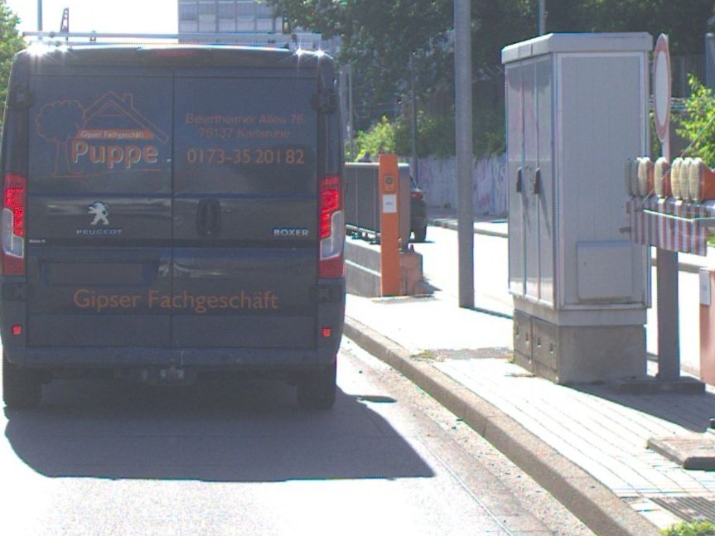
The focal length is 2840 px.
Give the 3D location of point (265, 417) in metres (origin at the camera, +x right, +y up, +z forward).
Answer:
(-0.53, -0.84, 16.22)

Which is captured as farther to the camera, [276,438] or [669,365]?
[669,365]

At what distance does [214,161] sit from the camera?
15819mm

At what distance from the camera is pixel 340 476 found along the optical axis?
1320 cm

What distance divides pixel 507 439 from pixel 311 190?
1.89m

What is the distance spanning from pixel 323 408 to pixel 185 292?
1315mm

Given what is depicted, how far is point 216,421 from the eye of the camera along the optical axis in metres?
15.9

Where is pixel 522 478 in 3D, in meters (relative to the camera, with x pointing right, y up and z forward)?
(0.76, -0.96, 13.18)

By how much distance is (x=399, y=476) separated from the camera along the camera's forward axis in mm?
13188

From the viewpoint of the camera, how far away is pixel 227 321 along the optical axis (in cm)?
1583

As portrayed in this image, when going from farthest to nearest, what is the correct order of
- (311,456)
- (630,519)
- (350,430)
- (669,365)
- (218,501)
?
1. (669,365)
2. (350,430)
3. (311,456)
4. (218,501)
5. (630,519)

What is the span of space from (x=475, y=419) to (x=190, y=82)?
2.50 metres

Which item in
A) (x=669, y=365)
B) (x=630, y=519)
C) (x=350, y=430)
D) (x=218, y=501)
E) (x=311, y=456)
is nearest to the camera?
(x=630, y=519)

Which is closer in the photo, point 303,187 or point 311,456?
point 311,456

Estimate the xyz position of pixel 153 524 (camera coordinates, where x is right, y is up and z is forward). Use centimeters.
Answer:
(-82, -102, 1137)

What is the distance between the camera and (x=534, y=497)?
12.4 metres

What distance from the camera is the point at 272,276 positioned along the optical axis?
15.9 meters

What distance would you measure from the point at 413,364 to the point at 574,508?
8209mm

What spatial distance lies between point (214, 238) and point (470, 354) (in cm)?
423

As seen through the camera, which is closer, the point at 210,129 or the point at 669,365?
the point at 210,129

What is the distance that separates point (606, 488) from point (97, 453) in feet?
10.7

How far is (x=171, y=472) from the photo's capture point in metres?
13.4

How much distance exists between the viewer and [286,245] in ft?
52.0
